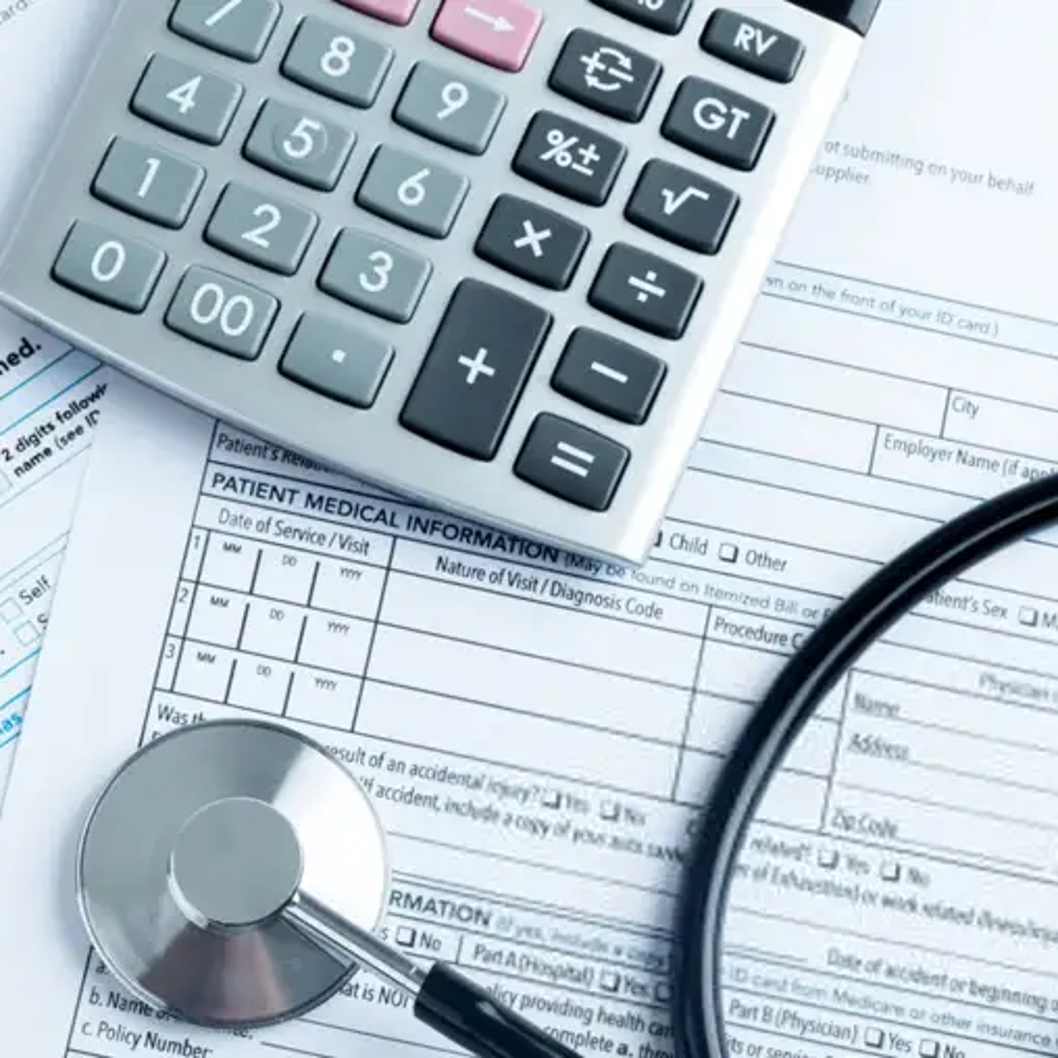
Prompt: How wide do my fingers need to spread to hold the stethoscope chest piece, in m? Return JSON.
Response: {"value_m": 0.04}

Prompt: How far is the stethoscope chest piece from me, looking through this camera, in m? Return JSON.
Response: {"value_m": 0.36}

